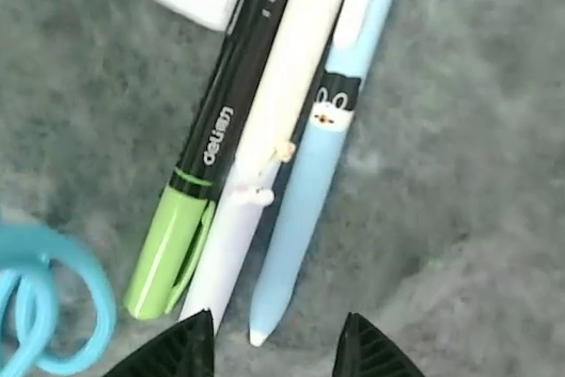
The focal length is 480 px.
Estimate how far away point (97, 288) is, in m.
0.134
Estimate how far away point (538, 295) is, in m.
0.147
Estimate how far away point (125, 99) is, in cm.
12.9
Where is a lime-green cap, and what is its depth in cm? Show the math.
Location: (163, 247)
Edges: (143, 248), (195, 267)
Apparent size = √((195 - 143)² + (267 - 248)²) = 55 px
Real size ≈ 1.5 cm
Depth = focal length · real size / apparent size = 480 · 1.5 / 55 = 13.1 cm
